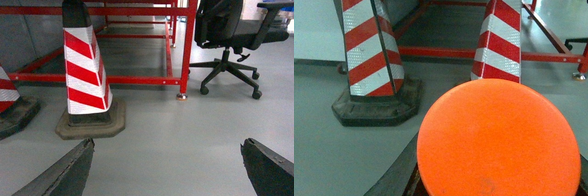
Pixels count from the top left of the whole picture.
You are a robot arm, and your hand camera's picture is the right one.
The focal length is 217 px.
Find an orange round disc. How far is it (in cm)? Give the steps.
Pixel: (498, 143)
Opposite edges: (417, 142), (576, 142)
Size in pixels = 576 - 417 = 159 px
Physical size ≈ 4.8 cm
Depth = focal length * physical size / size in pixels = 217 * 4.8 / 159 = 6.6 cm
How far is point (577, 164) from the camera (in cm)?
6.3
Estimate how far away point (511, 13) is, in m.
0.817
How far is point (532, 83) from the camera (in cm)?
123.8
